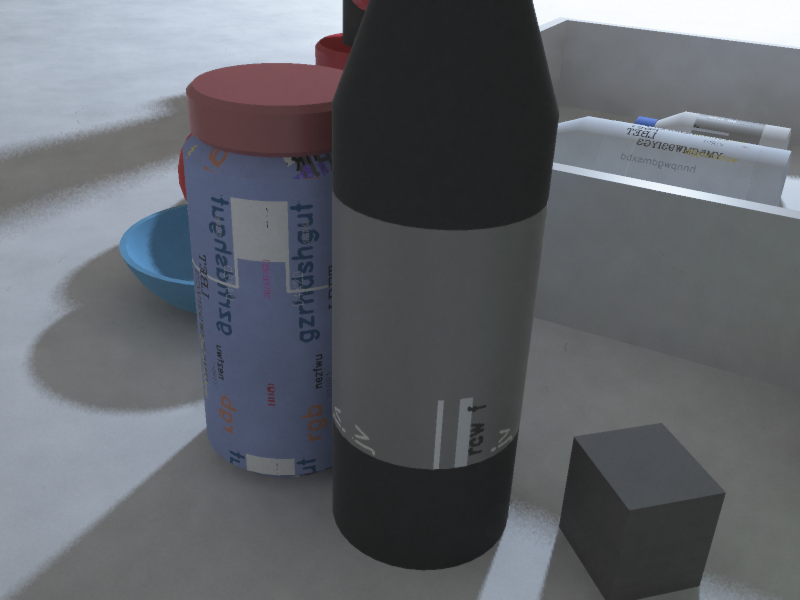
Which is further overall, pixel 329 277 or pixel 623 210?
pixel 623 210

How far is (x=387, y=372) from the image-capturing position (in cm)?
23.2

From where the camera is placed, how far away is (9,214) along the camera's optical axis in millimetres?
496

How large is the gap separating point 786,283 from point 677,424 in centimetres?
7.4

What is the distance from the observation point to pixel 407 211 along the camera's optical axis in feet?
0.68

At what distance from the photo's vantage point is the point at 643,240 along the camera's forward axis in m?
0.37

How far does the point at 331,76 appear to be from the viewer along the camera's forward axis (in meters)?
0.27

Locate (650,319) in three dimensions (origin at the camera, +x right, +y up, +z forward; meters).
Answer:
(0.113, -0.009, 0.381)

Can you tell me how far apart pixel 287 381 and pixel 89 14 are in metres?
0.94

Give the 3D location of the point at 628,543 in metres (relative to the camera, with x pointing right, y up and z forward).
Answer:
(0.065, -0.070, 0.243)

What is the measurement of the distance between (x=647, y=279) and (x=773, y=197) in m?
0.14

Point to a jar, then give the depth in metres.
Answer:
(264, 261), 0.253 metres

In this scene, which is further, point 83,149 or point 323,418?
point 83,149

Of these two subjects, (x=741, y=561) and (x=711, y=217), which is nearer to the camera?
(x=741, y=561)

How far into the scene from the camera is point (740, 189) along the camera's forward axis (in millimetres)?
467

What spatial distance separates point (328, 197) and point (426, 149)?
0.06 meters

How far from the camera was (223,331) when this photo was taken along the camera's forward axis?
0.27 metres

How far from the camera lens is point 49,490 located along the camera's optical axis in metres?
0.29
